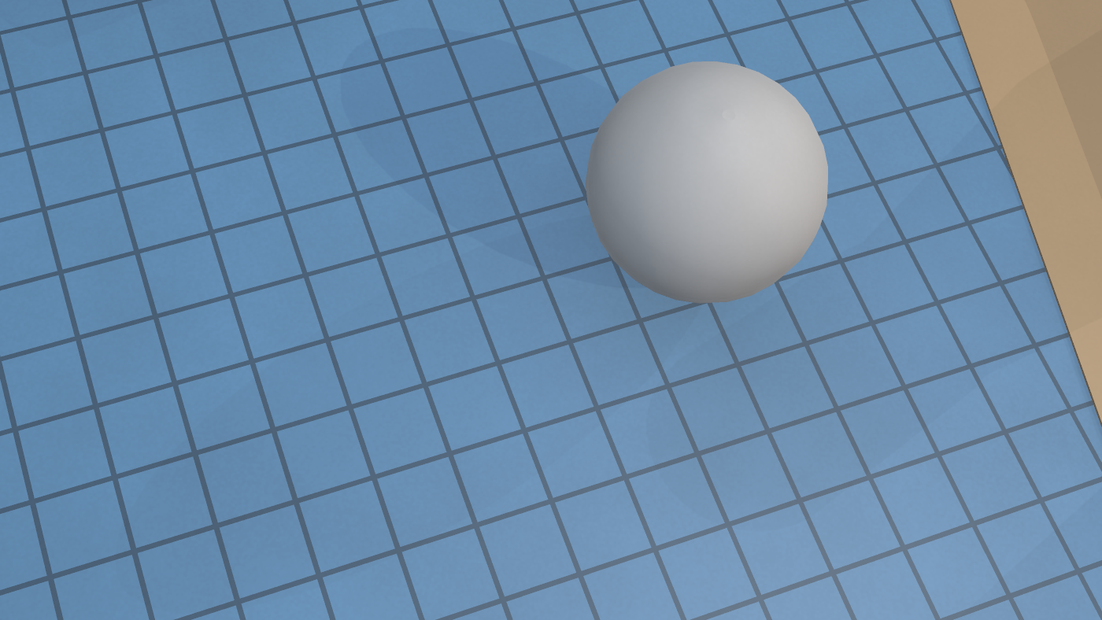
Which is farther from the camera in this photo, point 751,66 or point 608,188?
point 751,66

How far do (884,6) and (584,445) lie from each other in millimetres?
126

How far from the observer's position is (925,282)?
31.4 cm

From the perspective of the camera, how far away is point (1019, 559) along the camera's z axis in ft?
0.947

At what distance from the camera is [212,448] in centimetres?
28.5

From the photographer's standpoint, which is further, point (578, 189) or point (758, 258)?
point (578, 189)

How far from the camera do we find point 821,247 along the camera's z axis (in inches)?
12.41

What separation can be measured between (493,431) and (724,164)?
66 millimetres

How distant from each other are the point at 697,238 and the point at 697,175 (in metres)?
0.011

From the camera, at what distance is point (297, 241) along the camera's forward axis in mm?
306

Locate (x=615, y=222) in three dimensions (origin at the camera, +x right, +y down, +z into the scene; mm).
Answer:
(12, -16, 281)

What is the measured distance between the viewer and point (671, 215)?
27.3 centimetres

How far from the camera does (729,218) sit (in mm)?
272

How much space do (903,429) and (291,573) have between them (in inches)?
4.61

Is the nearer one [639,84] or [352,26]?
[639,84]

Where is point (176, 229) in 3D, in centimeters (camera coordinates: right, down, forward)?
(-7.3, -1.6, 30.5)

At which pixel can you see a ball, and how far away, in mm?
(707, 182), 271 mm

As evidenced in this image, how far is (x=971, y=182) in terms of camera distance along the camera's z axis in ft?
1.068
